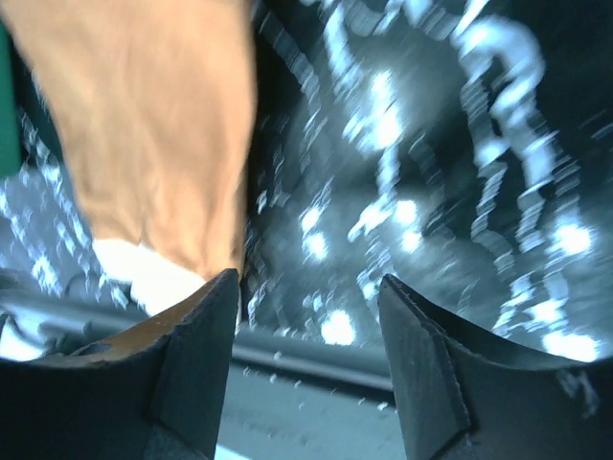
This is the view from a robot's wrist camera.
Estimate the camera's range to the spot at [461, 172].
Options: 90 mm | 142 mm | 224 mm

142 mm

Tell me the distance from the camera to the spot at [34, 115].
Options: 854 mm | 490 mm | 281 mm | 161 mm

281 mm

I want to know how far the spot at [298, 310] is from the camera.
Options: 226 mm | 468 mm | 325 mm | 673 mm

226 mm

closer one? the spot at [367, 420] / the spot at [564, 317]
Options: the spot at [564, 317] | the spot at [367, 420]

the spot at [564, 317]

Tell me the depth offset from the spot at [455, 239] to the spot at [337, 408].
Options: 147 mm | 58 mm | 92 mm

92 mm

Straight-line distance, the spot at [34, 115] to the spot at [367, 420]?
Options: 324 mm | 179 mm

324 mm

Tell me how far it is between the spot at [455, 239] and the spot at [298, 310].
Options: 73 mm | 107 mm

107 mm

